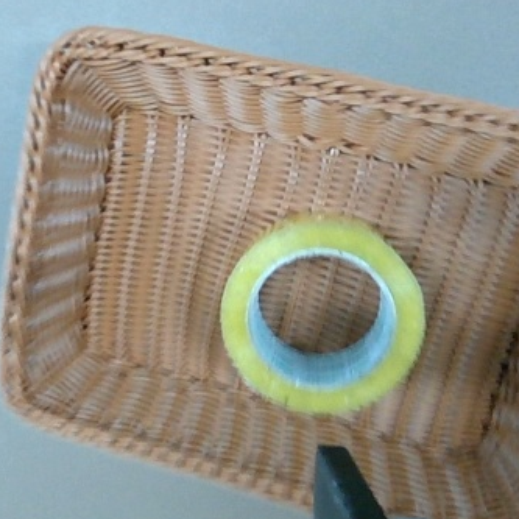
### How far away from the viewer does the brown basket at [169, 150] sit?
15.4 inches

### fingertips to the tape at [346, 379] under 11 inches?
yep

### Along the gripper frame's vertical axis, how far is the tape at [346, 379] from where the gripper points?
1.1 inches down

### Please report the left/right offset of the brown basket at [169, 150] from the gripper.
0.2 inches right

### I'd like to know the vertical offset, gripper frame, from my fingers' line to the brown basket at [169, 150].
4.2 inches up

